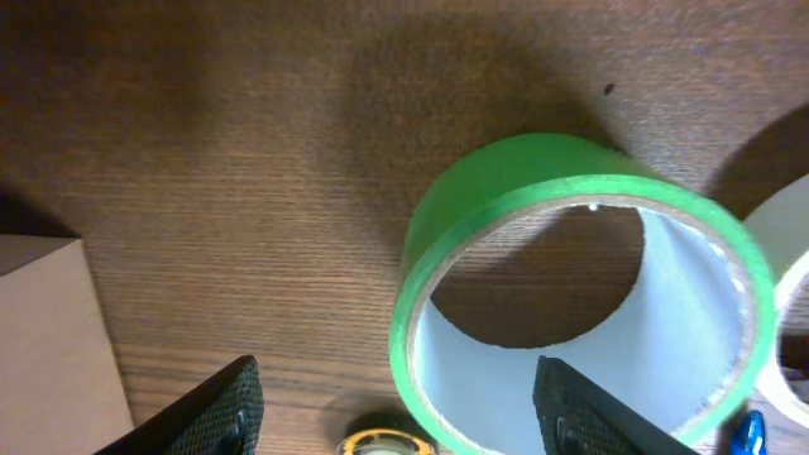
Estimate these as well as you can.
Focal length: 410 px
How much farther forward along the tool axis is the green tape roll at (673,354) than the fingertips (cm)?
1.9 cm
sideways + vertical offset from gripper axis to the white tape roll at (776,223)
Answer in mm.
113 mm right, 21 mm up
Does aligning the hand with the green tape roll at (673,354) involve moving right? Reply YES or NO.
YES
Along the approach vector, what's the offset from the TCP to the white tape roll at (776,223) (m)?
0.041 m
